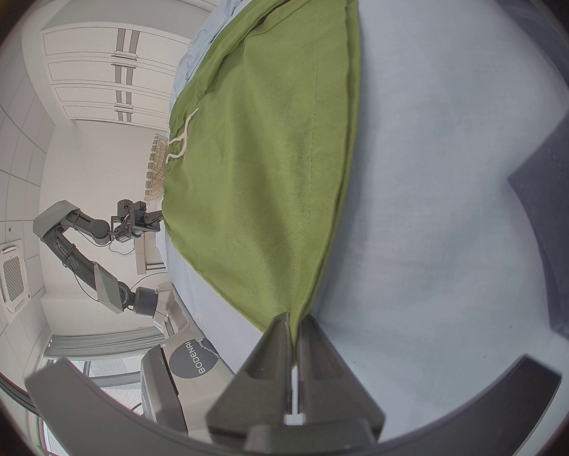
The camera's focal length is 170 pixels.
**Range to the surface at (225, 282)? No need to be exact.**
14 cm

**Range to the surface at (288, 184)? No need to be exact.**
9 cm

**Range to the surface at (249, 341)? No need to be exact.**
13 cm

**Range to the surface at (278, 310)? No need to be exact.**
10 cm

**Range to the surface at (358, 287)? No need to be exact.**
6 cm

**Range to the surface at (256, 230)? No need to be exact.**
10 cm

